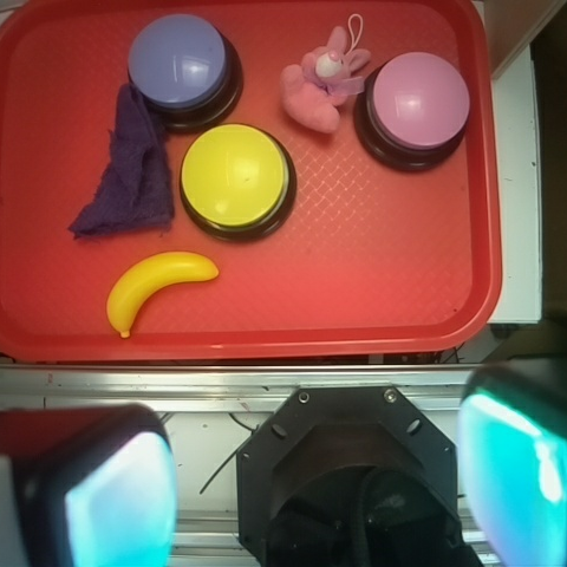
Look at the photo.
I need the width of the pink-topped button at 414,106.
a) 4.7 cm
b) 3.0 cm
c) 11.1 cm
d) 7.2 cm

d

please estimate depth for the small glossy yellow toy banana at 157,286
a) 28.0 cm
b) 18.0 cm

a

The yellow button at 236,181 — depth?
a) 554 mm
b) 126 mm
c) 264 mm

c

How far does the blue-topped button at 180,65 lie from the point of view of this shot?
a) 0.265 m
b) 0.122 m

a

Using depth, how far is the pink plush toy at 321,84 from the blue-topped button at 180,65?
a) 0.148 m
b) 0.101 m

b

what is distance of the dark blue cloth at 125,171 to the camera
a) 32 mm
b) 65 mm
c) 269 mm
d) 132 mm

c

